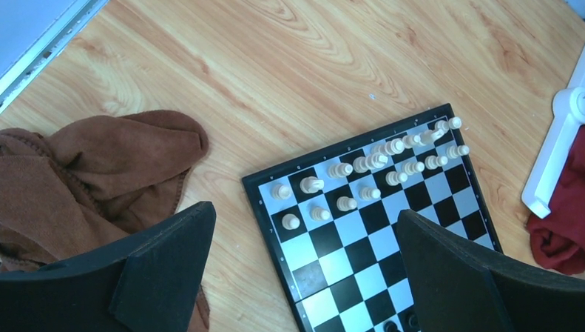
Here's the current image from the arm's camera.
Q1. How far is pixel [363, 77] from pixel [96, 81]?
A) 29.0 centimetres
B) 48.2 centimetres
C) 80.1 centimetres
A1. A) 29.0 centimetres

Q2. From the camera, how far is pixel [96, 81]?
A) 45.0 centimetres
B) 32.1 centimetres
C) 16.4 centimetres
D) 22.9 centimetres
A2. B) 32.1 centimetres

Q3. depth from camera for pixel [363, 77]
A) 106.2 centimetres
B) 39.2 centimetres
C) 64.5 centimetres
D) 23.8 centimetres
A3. B) 39.2 centimetres

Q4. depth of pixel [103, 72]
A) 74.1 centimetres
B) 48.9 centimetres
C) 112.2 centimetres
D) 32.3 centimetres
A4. D) 32.3 centimetres

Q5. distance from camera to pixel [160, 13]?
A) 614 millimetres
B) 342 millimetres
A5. B) 342 millimetres

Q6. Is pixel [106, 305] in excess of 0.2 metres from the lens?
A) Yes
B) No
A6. B) No

